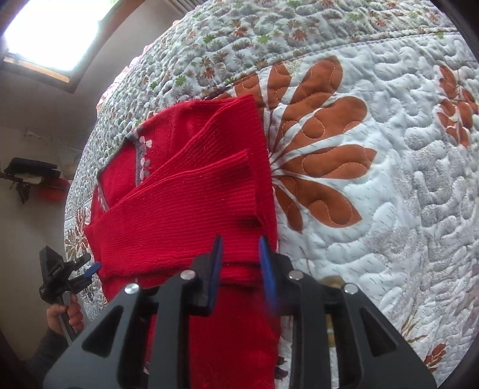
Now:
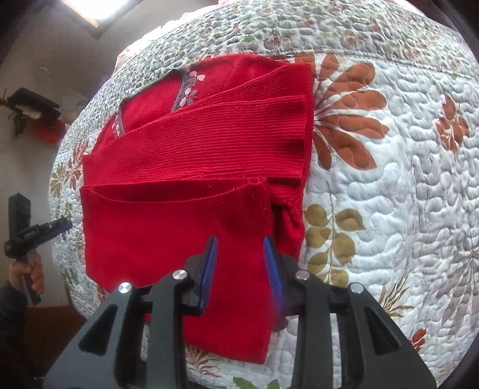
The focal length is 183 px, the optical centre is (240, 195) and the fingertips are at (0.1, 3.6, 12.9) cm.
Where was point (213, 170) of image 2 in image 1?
[180, 255]
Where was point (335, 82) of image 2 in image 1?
[290, 105]
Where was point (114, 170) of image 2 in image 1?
[109, 246]
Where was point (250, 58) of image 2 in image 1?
[185, 108]
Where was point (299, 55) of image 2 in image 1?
[239, 80]
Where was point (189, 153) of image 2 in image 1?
[158, 235]
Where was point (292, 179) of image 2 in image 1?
[252, 261]
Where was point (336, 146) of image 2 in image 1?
[305, 201]
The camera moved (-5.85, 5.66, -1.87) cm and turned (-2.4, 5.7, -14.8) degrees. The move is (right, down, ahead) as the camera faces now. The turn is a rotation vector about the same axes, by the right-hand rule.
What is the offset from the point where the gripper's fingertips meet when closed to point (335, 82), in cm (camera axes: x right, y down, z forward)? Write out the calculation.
Same point in image 1: (290, 105)
Lens distortion: too large to triangulate
Estimated depth ~ 15.3 cm
Right of the camera ~ 10.4 cm
Down from the camera ~ -12.5 cm
From the fingertips = (right, down, depth) - fingertips = (10.4, -12.5, 15.3) - (0.1, 3.6, 12.9) = (10.3, -16.1, 2.4) cm
Between the fingers? no
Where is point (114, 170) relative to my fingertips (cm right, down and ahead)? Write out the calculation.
Same point in image 1: (109, 246)
Lens distortion: too large to triangulate
Estimated depth ~ 25.5 cm
Right of the camera ~ -21.5 cm
Down from the camera ~ -4.4 cm
From the fingertips = (right, down, depth) - fingertips = (-21.5, -4.4, 25.5) - (0.1, 3.6, 12.9) = (-21.6, -8.0, 12.6) cm
Between the fingers? no
